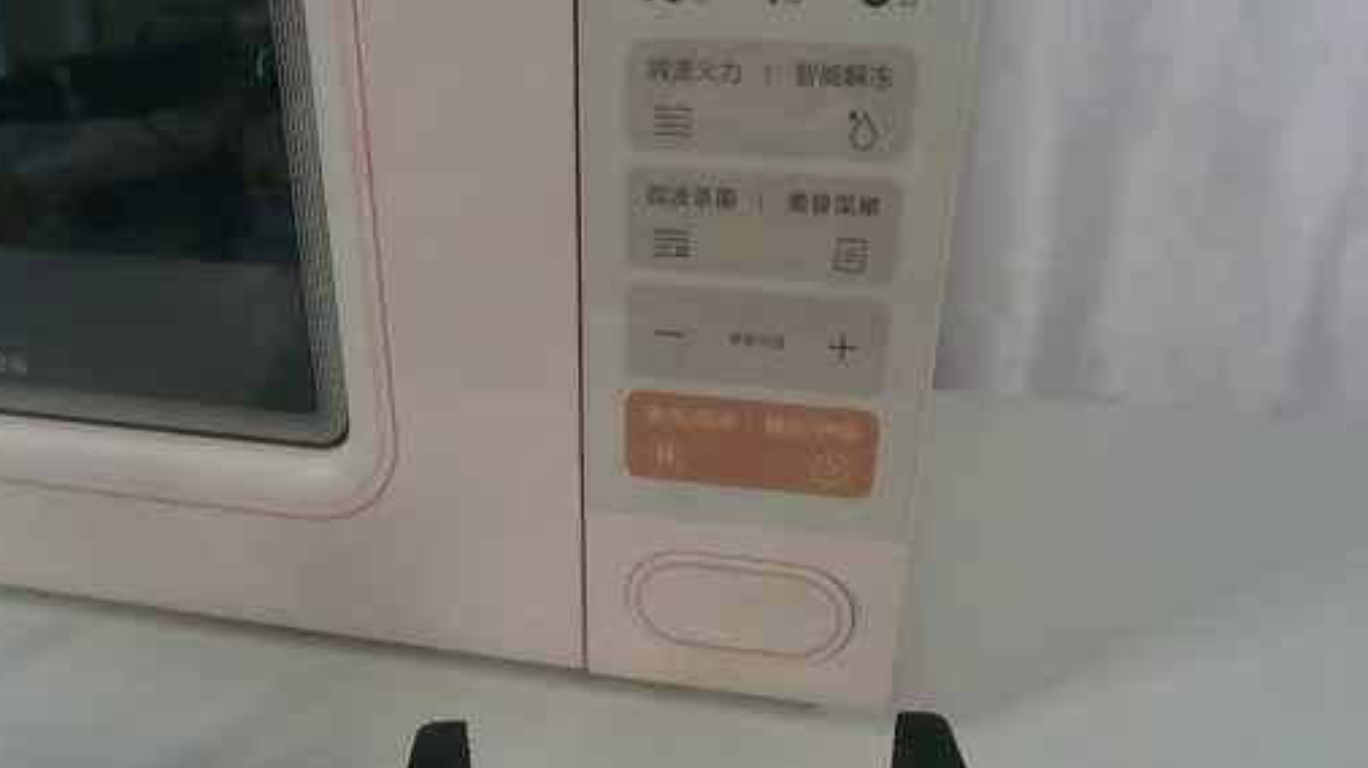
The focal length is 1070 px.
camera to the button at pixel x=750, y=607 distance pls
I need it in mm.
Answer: 268 millimeters
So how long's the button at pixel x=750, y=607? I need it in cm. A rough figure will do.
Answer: 6 centimeters
